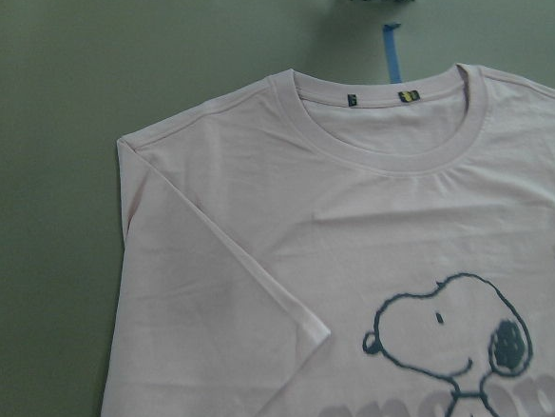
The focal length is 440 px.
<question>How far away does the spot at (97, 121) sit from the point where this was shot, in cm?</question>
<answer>35.5cm</answer>
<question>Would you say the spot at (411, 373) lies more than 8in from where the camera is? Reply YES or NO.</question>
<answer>YES</answer>
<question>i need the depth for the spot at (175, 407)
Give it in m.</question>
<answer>0.278m</answer>
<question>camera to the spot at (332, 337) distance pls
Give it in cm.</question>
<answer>30.2cm</answer>
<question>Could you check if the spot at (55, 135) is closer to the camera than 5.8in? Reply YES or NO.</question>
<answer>NO</answer>
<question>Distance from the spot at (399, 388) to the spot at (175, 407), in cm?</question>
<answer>14.6cm</answer>
